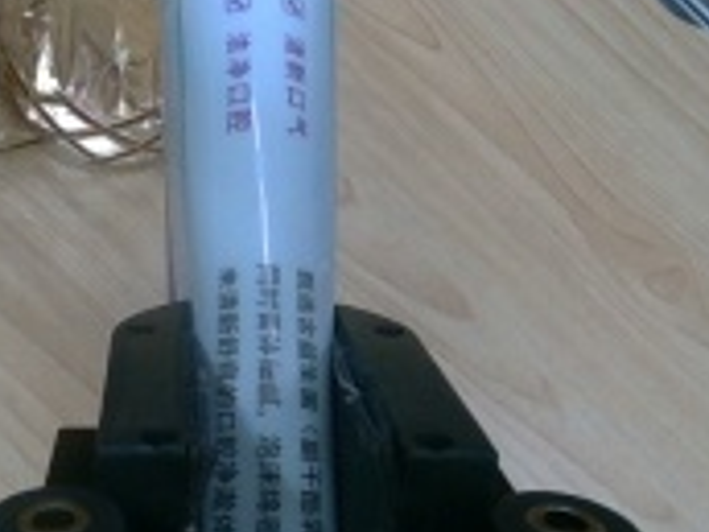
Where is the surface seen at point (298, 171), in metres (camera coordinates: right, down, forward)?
(-0.006, -0.010, 0.099)

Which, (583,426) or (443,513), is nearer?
(443,513)

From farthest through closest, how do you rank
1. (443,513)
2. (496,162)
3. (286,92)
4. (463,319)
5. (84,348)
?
(496,162) → (463,319) → (84,348) → (286,92) → (443,513)

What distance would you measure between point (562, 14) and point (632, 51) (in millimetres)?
27

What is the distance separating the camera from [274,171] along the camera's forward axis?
0.099 meters

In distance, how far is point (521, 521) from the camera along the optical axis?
76 millimetres

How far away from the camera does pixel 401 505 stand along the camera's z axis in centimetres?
7.9

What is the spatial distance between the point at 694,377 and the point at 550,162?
81 mm

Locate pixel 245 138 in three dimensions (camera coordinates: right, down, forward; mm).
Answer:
(-12, -14, 98)

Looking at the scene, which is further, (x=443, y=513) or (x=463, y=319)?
(x=463, y=319)

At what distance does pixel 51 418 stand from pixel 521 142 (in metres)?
0.177

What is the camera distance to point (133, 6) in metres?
0.277

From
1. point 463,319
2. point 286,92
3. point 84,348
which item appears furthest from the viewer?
point 463,319

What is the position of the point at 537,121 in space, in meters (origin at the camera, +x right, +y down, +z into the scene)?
(0.058, -0.047, 0.320)

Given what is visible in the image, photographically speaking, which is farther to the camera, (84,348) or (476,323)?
(476,323)

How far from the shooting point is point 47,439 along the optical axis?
23.2 centimetres

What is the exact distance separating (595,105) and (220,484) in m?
0.267

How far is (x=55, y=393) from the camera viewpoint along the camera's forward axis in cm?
23.7

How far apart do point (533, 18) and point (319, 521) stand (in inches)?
10.76

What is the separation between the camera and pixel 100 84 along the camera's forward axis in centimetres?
26.7

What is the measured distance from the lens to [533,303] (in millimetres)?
294

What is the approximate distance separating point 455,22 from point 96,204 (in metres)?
0.140

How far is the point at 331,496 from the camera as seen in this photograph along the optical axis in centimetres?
9.4
